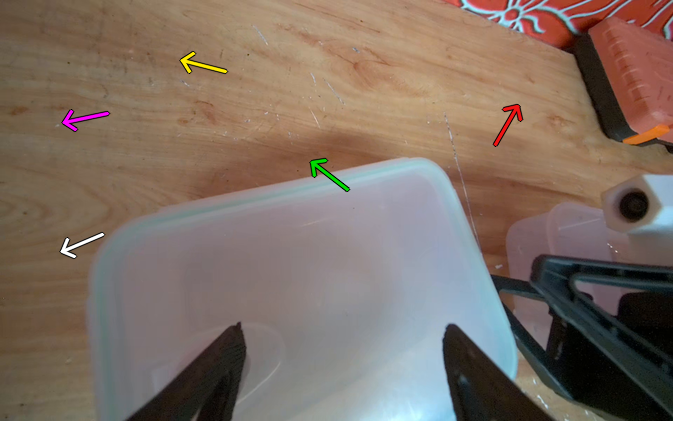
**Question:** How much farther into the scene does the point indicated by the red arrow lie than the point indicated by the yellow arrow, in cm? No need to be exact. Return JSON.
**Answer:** {"value_cm": 12}

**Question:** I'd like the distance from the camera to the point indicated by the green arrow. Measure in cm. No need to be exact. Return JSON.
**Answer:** {"value_cm": 21}

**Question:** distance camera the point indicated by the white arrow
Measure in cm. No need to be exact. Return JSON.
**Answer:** {"value_cm": 15}

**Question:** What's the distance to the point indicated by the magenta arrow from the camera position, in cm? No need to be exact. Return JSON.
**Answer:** {"value_cm": 17}

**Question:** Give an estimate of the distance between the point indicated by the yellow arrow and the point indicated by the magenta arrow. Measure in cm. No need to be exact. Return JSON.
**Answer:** {"value_cm": 9}

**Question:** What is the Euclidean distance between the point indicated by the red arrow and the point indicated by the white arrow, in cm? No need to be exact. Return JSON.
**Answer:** {"value_cm": 48}

